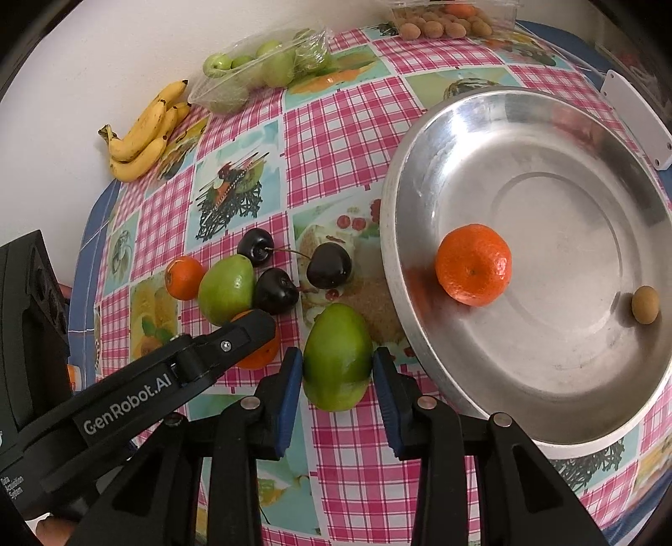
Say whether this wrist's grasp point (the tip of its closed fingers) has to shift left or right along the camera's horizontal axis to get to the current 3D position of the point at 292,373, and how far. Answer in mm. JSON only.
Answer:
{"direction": "left", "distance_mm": 18}

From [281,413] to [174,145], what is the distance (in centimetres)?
42.3

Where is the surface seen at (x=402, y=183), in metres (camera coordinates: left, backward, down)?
(-0.036, -0.124, -0.055)

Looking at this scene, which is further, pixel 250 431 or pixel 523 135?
pixel 523 135

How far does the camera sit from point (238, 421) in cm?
6.6

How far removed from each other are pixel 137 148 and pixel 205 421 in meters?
0.439

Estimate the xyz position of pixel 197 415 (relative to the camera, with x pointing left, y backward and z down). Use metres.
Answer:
(0.116, -0.176, 0.107)

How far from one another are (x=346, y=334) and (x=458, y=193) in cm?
11.0

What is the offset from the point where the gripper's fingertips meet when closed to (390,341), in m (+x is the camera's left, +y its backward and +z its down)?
(-0.030, -0.010, -0.007)

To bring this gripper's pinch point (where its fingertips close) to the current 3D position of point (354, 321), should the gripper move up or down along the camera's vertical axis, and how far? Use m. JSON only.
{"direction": "up", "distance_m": 0.021}

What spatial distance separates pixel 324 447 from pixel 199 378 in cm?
10.6

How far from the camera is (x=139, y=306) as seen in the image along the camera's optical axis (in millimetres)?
236

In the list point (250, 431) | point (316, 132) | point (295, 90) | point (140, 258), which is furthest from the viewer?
point (140, 258)

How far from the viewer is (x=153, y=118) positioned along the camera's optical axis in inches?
9.93

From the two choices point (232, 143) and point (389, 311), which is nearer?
point (389, 311)

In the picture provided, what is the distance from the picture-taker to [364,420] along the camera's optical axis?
13.4cm

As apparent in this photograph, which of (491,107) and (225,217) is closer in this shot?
(491,107)

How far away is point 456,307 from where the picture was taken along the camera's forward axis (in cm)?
12.7

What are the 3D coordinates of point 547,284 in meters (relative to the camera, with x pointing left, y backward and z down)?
(-0.124, -0.112, -0.003)

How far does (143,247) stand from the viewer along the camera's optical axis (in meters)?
0.261

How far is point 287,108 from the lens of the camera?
8.38 inches

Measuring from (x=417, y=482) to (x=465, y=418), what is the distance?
79 millimetres

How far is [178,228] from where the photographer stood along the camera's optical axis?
234 mm

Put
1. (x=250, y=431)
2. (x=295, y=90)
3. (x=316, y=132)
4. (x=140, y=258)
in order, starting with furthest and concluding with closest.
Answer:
(x=140, y=258)
(x=295, y=90)
(x=316, y=132)
(x=250, y=431)

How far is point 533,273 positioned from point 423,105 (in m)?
0.155

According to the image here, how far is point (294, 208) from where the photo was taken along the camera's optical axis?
18.1 centimetres

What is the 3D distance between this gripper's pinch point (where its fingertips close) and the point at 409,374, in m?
0.041
